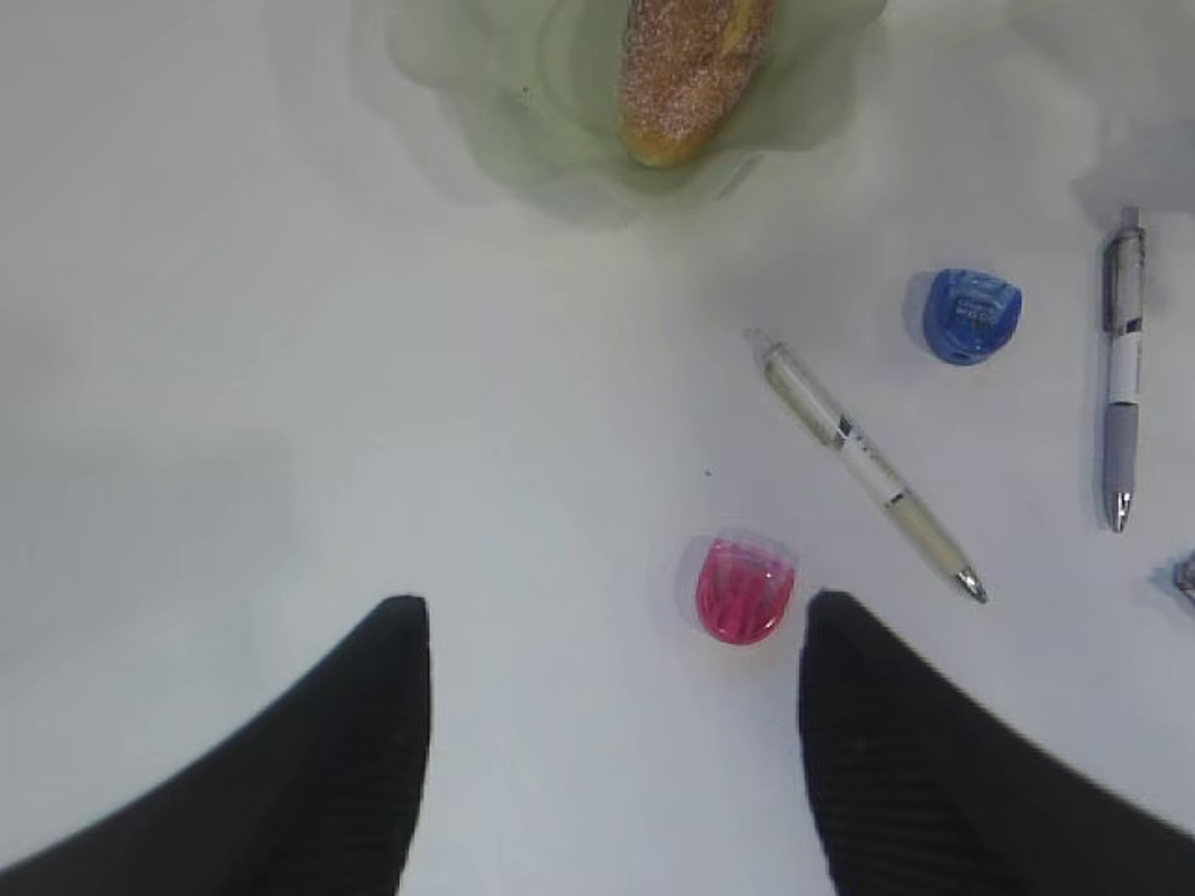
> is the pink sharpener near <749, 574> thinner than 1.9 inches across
yes
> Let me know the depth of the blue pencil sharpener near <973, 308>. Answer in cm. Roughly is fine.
I'd estimate 40 centimetres.
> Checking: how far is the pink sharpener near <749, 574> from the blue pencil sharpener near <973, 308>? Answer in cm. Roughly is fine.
About 15 centimetres, straight-line.
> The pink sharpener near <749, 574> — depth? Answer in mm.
About 384 millimetres.
